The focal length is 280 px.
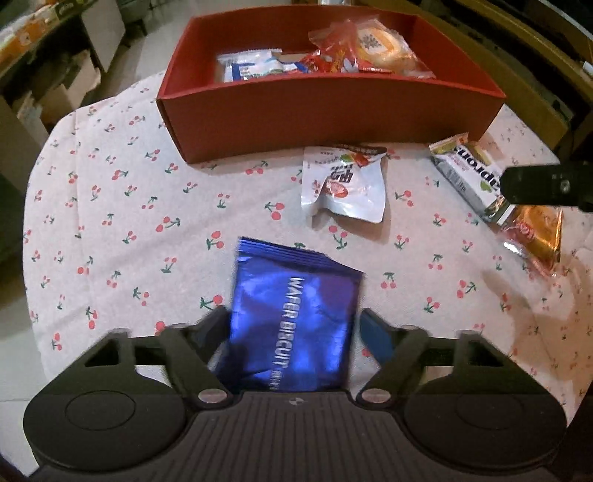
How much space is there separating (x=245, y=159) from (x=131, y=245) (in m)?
0.109

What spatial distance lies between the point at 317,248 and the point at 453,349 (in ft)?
0.362

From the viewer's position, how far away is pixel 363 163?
203mm

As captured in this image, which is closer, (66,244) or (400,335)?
(400,335)

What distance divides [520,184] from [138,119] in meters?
0.322

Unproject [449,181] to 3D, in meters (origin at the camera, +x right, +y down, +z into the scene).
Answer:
(0.129, -0.059, 0.206)

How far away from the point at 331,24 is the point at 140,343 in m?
0.359

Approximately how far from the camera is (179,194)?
19.4 centimetres

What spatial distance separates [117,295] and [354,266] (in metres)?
0.162

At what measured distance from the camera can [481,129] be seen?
20.7 cm

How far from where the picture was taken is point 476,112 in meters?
0.185

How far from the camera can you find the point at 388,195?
7.75 inches

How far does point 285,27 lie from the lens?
0.249 metres

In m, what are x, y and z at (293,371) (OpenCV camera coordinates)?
(-0.002, 0.063, 0.135)

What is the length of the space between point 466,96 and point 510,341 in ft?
0.635

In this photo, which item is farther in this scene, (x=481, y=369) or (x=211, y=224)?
(x=211, y=224)

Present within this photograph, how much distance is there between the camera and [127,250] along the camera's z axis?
0.174 m

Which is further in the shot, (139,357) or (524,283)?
(524,283)

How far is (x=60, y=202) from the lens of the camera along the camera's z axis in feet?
0.614

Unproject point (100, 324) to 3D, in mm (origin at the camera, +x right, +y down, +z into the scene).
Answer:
(-137, 51, 153)

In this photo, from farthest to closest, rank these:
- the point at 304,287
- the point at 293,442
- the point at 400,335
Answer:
the point at 304,287 > the point at 400,335 > the point at 293,442

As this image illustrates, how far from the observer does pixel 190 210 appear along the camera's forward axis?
188mm

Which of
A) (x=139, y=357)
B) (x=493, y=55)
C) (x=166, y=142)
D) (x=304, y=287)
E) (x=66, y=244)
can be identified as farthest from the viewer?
(x=493, y=55)
